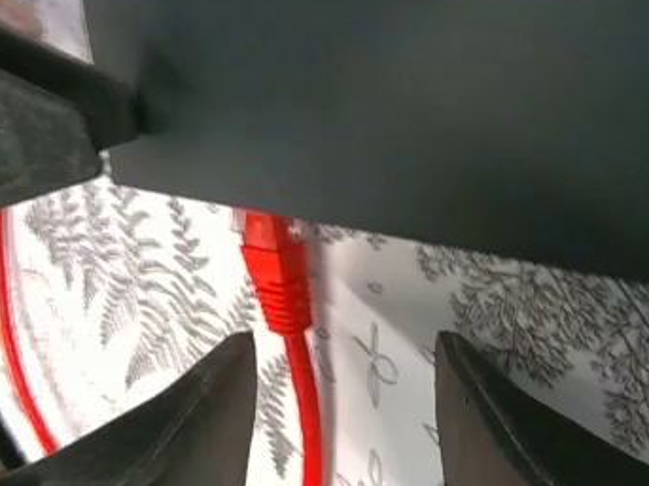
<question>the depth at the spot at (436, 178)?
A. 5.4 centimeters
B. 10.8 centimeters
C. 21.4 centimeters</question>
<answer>B</answer>
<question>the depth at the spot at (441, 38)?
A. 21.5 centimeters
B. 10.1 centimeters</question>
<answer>B</answer>
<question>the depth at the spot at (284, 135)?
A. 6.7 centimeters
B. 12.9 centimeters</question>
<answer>B</answer>
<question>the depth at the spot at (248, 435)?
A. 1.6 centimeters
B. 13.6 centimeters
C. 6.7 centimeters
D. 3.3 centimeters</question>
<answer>B</answer>
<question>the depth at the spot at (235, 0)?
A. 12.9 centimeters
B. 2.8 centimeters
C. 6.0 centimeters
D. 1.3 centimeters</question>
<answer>A</answer>
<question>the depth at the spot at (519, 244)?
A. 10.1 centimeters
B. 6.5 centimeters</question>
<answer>A</answer>
